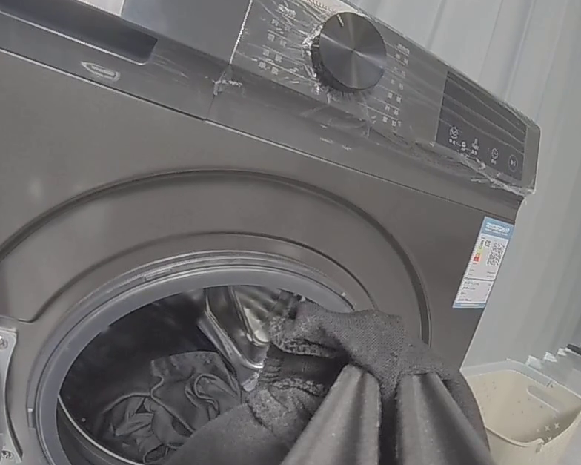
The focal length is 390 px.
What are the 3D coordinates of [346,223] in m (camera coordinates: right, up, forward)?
(0.046, 0.007, 0.321)

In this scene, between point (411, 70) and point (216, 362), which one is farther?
point (216, 362)

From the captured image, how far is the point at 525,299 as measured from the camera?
1.487 meters

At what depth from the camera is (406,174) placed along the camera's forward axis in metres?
0.318

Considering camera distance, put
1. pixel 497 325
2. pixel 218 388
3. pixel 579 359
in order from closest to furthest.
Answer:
pixel 218 388
pixel 497 325
pixel 579 359

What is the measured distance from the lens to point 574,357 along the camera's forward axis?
193.6 centimetres

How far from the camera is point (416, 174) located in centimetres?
32.2

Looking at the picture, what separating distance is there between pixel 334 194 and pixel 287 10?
14.4 cm

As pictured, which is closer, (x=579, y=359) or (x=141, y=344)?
(x=141, y=344)

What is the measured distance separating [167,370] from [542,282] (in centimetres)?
162.7

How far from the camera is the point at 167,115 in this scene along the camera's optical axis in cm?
23.6

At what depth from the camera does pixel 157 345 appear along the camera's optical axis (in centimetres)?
52.5

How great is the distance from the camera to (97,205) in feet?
0.807

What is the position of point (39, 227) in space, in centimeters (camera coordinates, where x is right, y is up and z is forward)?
(-16.3, -0.2, 23.7)

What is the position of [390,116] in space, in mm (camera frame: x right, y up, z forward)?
(77, 91, 288)

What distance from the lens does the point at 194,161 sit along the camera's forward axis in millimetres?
255

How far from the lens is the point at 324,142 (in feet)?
0.918

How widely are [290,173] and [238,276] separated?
0.087 metres

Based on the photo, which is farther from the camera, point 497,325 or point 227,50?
point 497,325

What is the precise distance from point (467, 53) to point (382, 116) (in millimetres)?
894

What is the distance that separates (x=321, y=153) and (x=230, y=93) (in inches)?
3.17

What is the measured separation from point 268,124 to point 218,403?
37.4 centimetres

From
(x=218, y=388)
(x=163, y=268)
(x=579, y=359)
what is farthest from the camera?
(x=579, y=359)
